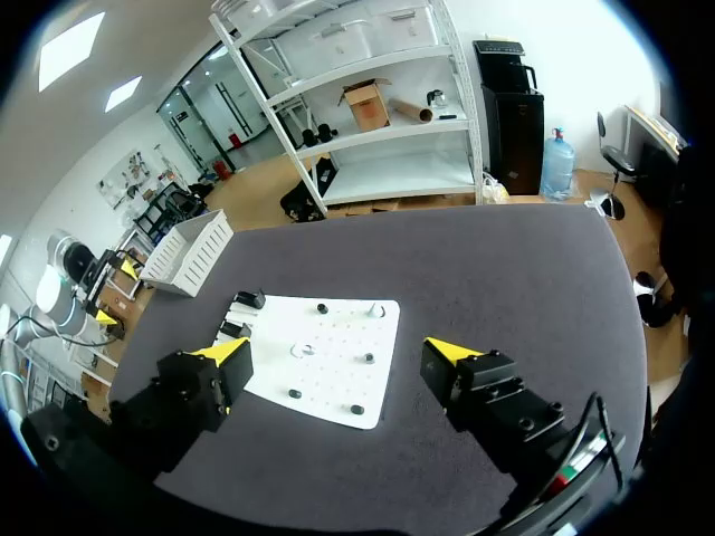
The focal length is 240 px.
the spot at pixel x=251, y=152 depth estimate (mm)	3888
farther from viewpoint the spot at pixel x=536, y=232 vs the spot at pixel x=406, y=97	spot at pixel x=406, y=97
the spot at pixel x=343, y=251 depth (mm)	392
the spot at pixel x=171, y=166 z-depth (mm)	3480
